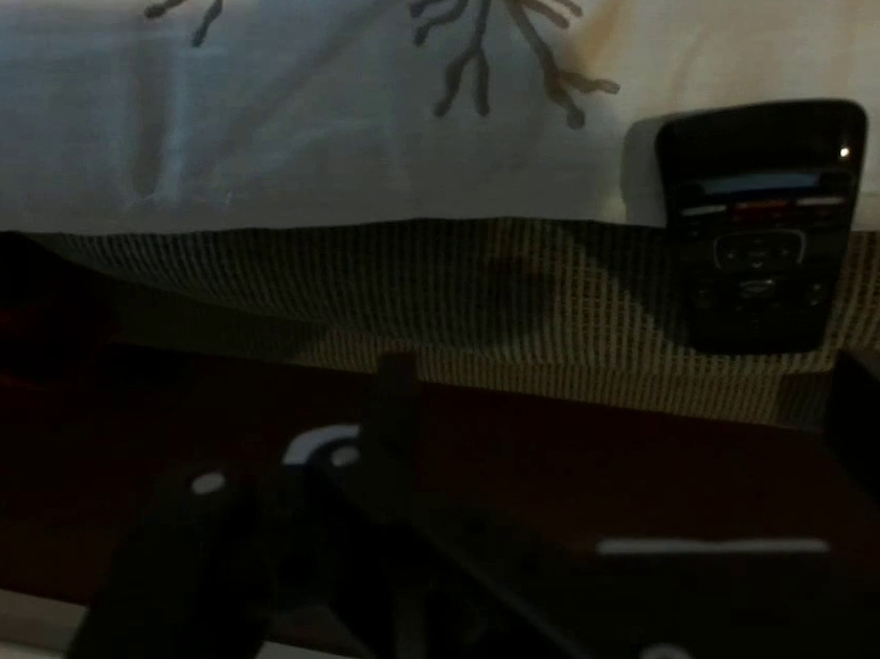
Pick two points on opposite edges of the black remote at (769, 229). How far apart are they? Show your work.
Actual size ≈ 5.0 cm
Edges: (673, 237), (850, 223)
Size in pixels = √((850 - 673)² + (237 - 223)²) = 178 px
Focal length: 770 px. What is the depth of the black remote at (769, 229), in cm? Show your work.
Depth = focal length · actual size / size in pixels = 770 · 5.0 / 178 = 21.6 cm
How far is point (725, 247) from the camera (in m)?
0.238
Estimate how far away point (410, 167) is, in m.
0.227
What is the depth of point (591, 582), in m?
0.080
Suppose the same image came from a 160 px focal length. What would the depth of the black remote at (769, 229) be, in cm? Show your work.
Depth = focal length · actual size / size in pixels = 160 · 5.0 / 178 = 4.5 cm
